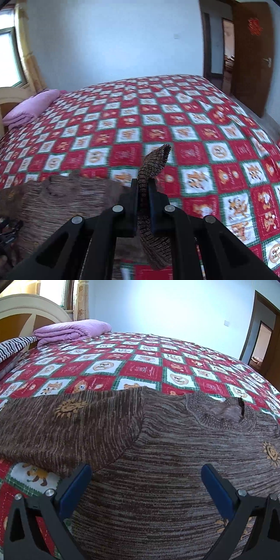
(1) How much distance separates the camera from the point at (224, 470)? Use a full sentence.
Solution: The distance between the camera and the point at (224, 470) comes out to 0.131 meters.
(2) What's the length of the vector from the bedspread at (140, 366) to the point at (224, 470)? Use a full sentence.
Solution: From the bedspread at (140, 366) to the point at (224, 470) it is 0.303 meters.
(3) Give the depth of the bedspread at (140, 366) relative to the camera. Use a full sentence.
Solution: From the lens, the bedspread at (140, 366) is about 0.329 meters away.
